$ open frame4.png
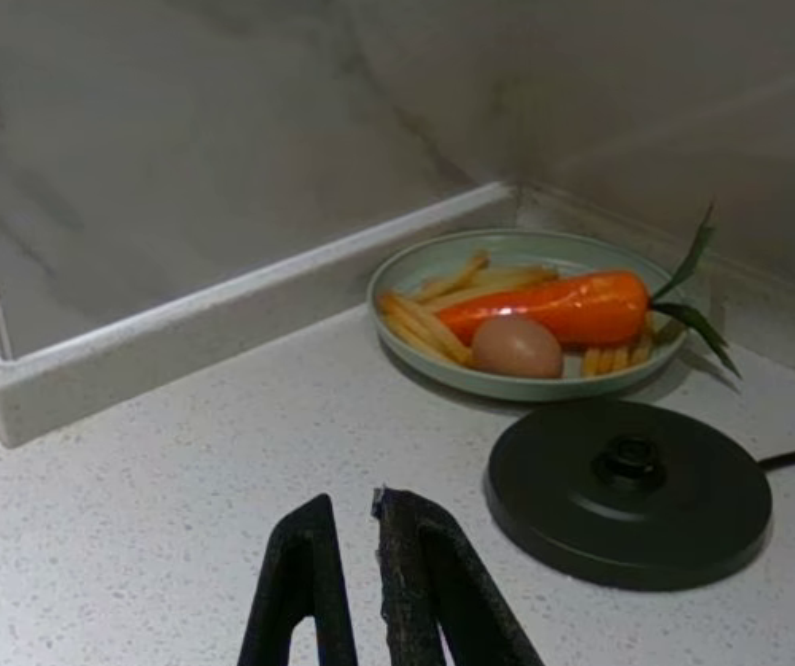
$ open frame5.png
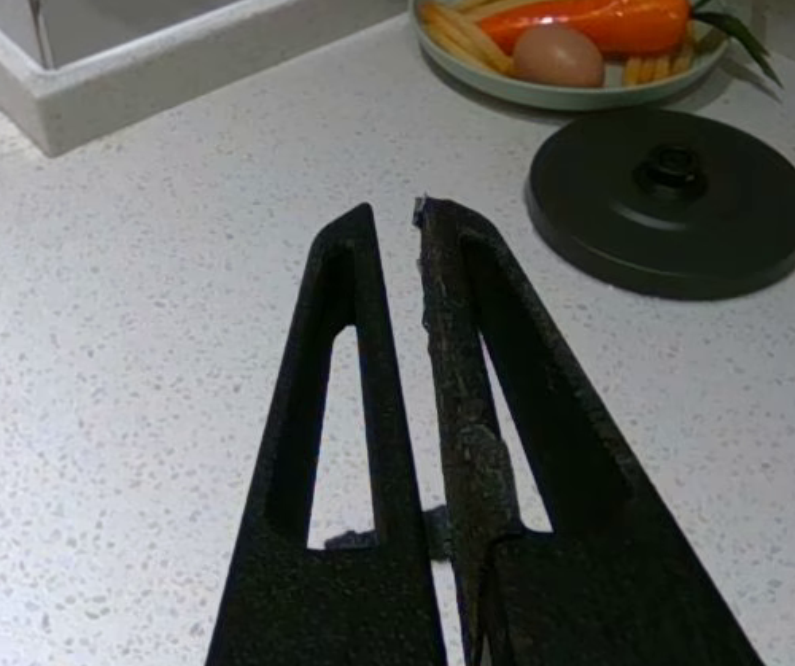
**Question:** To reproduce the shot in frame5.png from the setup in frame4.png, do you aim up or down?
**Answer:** down

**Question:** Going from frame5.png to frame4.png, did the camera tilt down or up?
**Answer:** up

